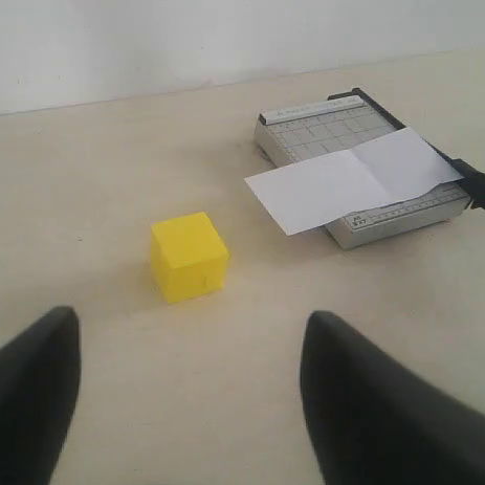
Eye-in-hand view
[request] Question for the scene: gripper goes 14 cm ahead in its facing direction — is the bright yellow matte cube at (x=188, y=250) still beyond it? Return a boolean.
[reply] true
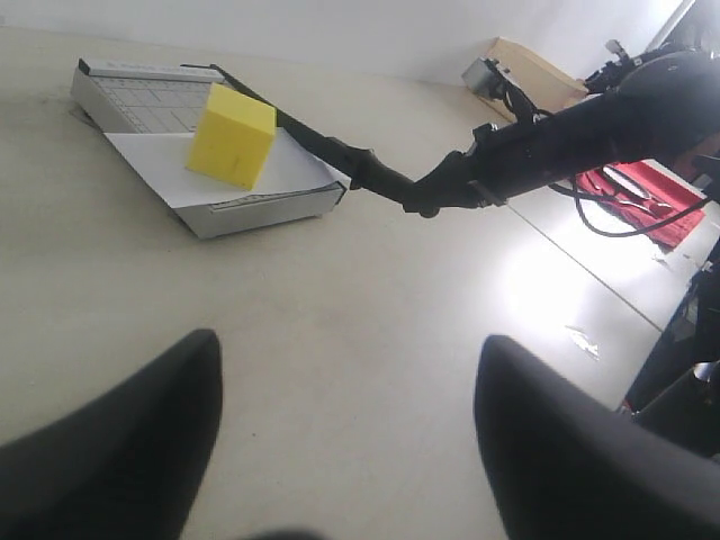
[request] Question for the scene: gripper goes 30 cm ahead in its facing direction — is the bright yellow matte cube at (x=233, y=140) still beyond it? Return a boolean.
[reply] true
